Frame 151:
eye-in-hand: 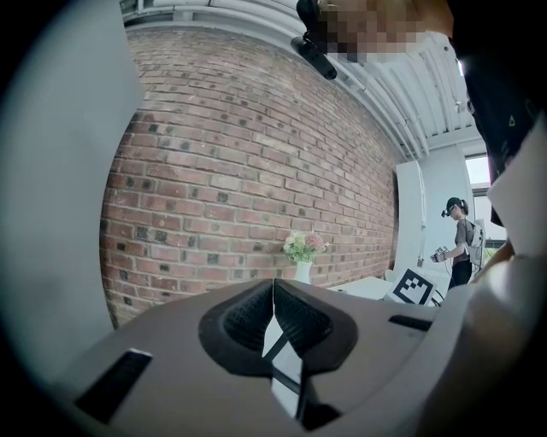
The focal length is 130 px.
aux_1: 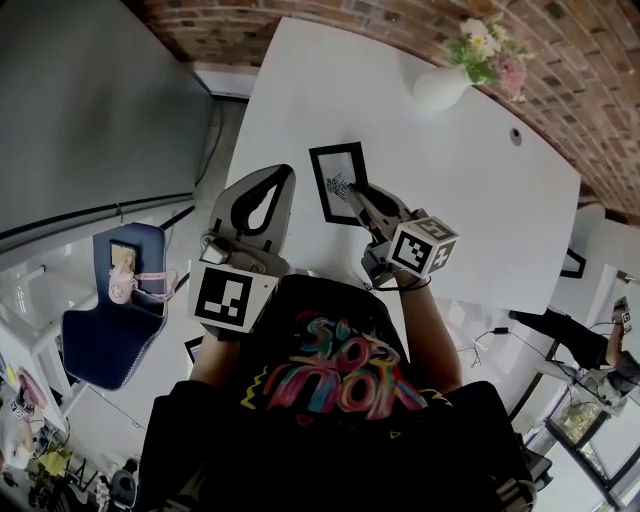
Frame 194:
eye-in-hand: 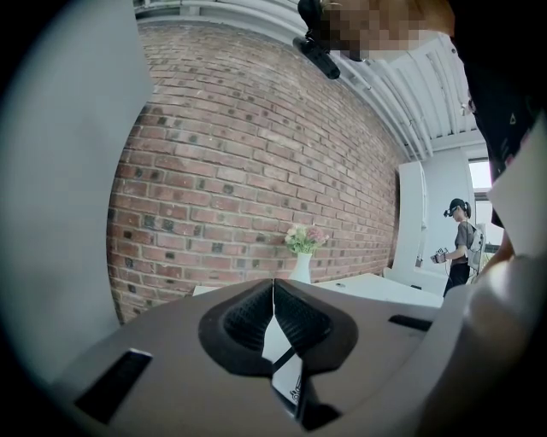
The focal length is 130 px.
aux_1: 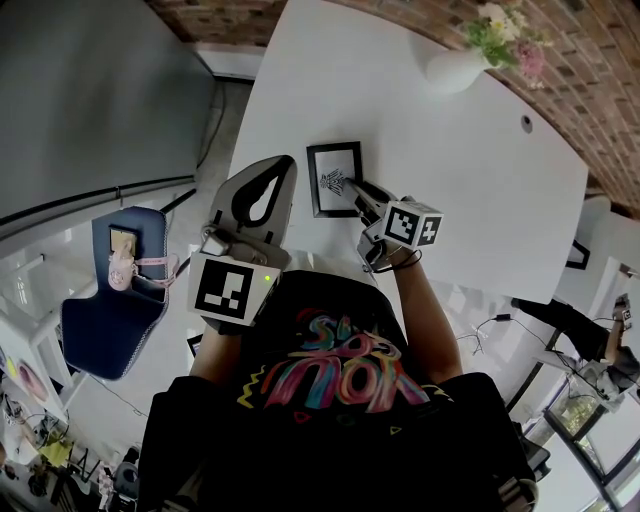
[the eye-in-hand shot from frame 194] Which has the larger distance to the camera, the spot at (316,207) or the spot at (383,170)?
The spot at (383,170) is deeper.
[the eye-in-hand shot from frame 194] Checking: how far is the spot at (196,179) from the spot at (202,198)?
Looks like 7.9 centimeters.
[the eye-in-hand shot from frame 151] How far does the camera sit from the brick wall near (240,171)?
The depth is 51.2 centimeters.
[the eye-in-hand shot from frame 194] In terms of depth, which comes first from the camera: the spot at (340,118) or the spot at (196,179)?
The closer one is the spot at (196,179).
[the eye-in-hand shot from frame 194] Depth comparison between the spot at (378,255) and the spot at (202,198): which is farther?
The spot at (378,255) is the farther one.
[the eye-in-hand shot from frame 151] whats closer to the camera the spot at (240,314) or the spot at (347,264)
The spot at (240,314) is the nearer one.
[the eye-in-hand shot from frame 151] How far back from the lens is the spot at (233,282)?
The spot at (233,282) sits about 48.8 centimeters away.
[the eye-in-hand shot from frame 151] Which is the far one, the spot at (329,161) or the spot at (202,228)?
The spot at (329,161), by depth.
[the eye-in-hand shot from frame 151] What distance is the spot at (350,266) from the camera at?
The camera is 81.9 centimeters from the spot at (350,266).
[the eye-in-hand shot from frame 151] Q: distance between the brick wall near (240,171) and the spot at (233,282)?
Somewhere around 45.8 centimeters.
